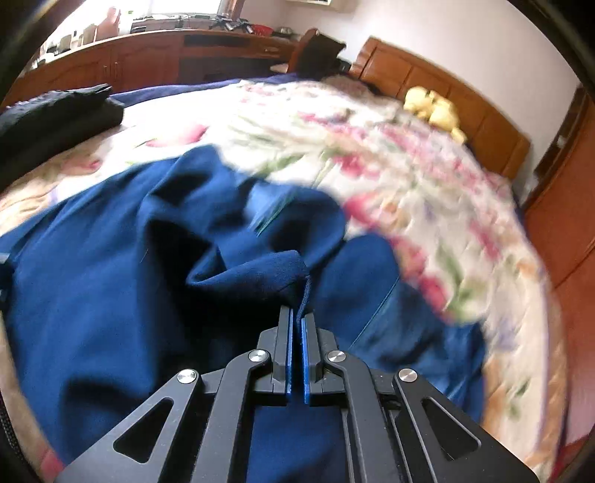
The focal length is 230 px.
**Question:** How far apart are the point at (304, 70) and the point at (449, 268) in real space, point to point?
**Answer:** Approximately 1056mm.

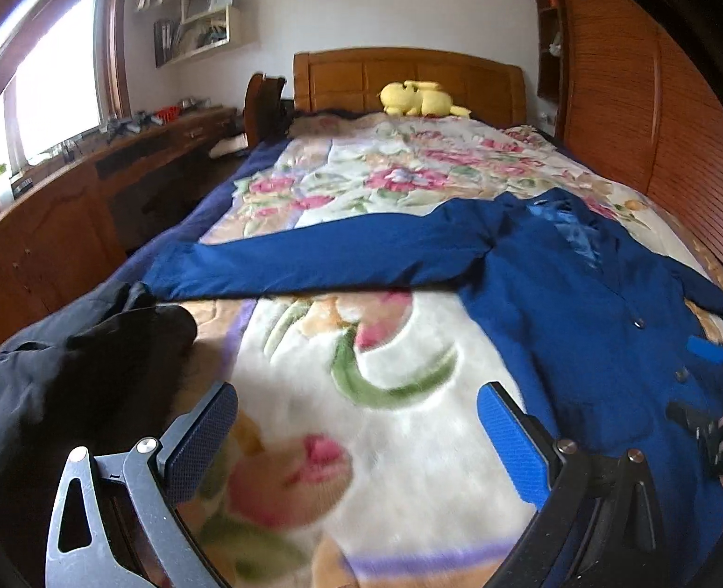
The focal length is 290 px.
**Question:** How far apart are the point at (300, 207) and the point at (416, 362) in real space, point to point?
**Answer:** Approximately 365mm.

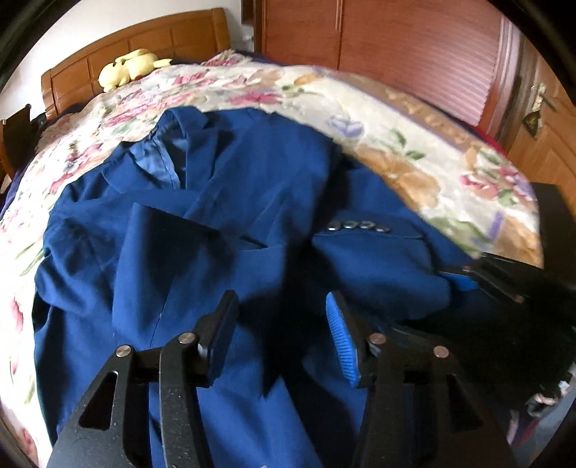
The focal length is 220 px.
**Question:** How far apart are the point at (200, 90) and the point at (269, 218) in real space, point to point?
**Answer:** Approximately 631mm.

